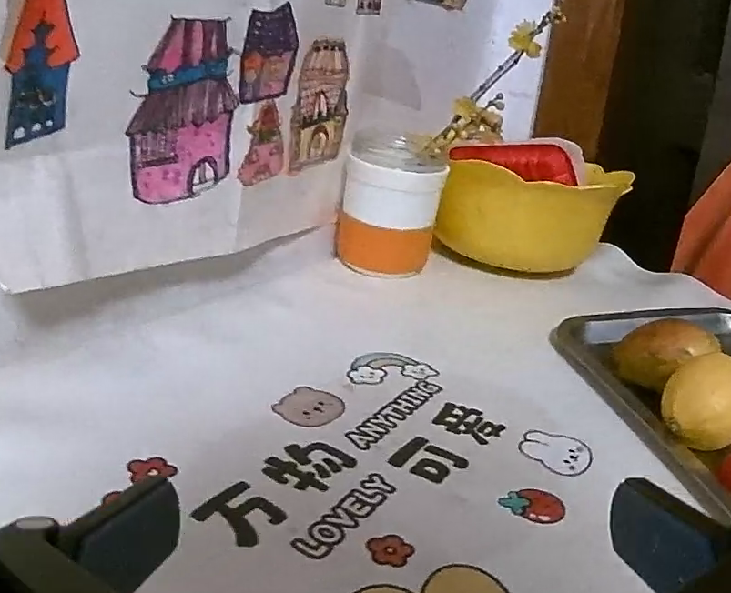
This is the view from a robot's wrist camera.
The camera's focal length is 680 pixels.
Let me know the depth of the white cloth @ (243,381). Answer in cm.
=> 36.3 cm
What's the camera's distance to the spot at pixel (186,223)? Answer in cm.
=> 40.5 cm
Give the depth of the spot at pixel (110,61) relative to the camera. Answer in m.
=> 0.326 m
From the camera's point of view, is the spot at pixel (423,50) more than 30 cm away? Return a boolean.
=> true
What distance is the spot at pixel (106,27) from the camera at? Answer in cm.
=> 31.5 cm
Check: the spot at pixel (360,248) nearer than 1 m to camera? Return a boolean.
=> true
